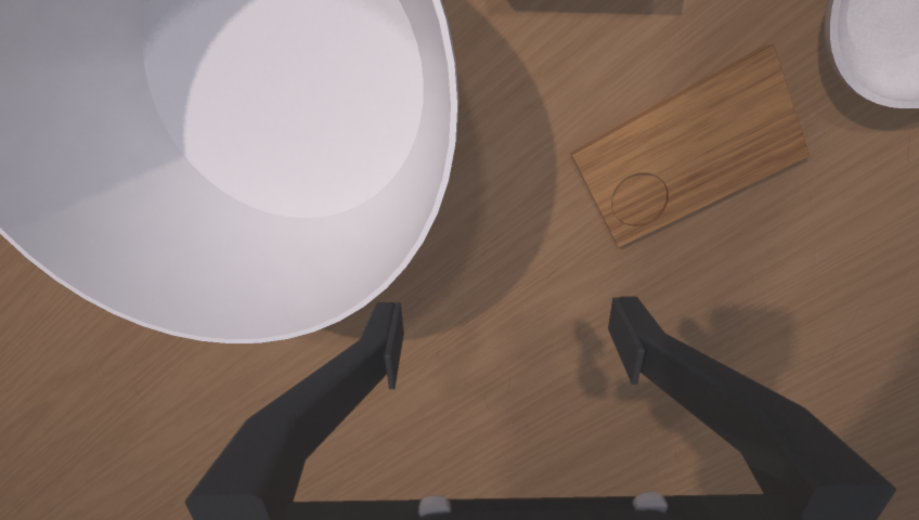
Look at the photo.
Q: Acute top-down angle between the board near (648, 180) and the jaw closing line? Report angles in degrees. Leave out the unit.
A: 29
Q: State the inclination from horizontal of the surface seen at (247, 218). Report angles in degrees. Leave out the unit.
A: 66
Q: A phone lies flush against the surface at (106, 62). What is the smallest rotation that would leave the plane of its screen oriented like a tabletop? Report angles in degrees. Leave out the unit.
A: 70
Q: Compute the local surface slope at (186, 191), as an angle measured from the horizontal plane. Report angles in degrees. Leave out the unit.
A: 68
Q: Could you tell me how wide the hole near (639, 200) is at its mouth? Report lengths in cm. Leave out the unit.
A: 4
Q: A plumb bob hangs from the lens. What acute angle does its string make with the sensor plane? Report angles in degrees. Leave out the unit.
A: 65
